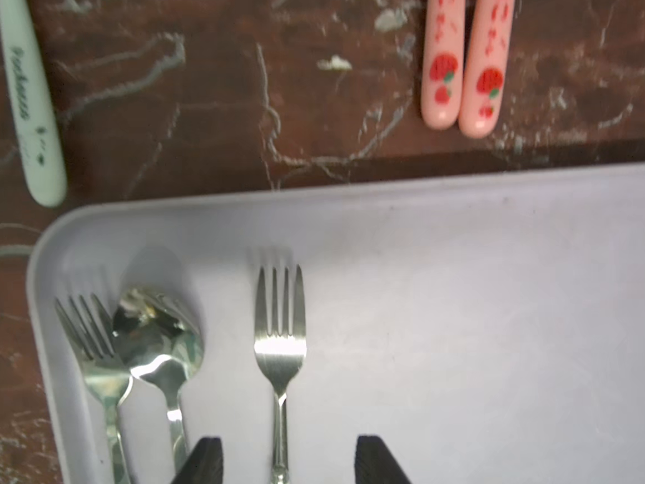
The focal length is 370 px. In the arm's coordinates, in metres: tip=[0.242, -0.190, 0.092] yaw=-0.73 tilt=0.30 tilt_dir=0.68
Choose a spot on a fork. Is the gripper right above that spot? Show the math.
Fork: pixel (279, 340)
Where the gripper would land: (279, 327)
Error right in the image ≈ 0.000 m
Error up in the image ≈ -0.007 m
Image right, in the arm's axes = (cos(yaw), sin(yaw)) = (cos(-0.73), sin(-0.73)) = (0.745, -0.667)
Image up, in the arm's axes = (-sin(yaw), cos(yaw)) = (0.667, 0.745)
Move = error right · image right + error up · image up = 0.000 · (0.745, -0.667) + (-0.007) · (0.667, 0.745) = (-0.005, -0.005) m
New position = tip + move = (0.242, -0.190) + (-0.005, -0.005) = (0.237, -0.195) m
Distance to move = √((-0.005)² + (-0.005)²) = 0.007 m
Lined up (within 0.02 m)? 0.007 < 0.02, so yes
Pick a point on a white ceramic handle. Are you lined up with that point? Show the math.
White ceramic handle: pixel (26, 82)
Where the gripper would land: (279, 327)
Error right in the image ≈ -0.096 m
Error up in the image ≈ 0.097 m
Image right, in the arm's axes = (cos(yaw), sin(yaw)) = (cos(-0.73), sin(-0.73)) = (0.745, -0.667)
Image up, in the arm's axes = (-sin(yaw), cos(yaw)) = (0.667, 0.745)
Move = error right · image right + error up · image up = -0.096 · (0.745, -0.667) + 0.097 · (0.667, 0.745) = (-0.007, 0.136) m
New position = tip + move = (0.242, -0.190) + (-0.007, 0.136) = (0.235, -0.054) m
Distance to move = √((-0.007)² + 0.136²) = 0.136 m
Lined up (within 0.02 m)? 0.136 ≥ 0.02, so no
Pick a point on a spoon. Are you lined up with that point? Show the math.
Spoon: pixel (157, 342)
Where the gripper would land: (279, 327)
Error right in the image ≈ -0.052 m
Error up in the image ≈ -0.001 m
Image right, in the arm's axes = (cos(yaw), sin(yaw)) = (cos(-0.73), sin(-0.73)) = (0.745, -0.667)
Image up, in the arm's axes = (-sin(yaw), cos(yaw)) = (0.667, 0.745)
Move = error right · image right + error up · image up = -0.052 · (0.745, -0.667) + (-0.001) · (0.667, 0.745) = (-0.039, 0.034) m
New position = tip + move = (0.242, -0.190) + (-0.039, 0.034) = (0.203, -0.156) m
Distance to move = √((-0.039)² + 0.034²) = 0.052 m
Lined up (within 0.02 m)? 0.052 ≥ 0.02, so no
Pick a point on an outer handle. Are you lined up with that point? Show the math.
Outer handle: pixel (494, 10)
Where the gripper would land: (279, 327)
Error right in the image ≈ 0.083 m
Error up in the image ≈ 0.121 m
Image right, in the arm's axes = (cos(yaw), sin(yaw)) = (cos(-0.73), sin(-0.73)) = (0.745, -0.667)
Image up, in the arm's axes = (-sin(yaw), cos(yaw)) = (0.667, 0.745)
Move = error right · image right + error up · image up = 0.083 · (0.745, -0.667) + 0.121 · (0.667, 0.745) = (0.143, 0.035) m
New position = tip + move = (0.242, -0.190) + (0.143, 0.035) = (0.385, -0.155) m
Distance to move = √(0.143² + 0.035²) = 0.147 m
Lined up (within 0.02 m)? 0.147 ≥ 0.02, so no
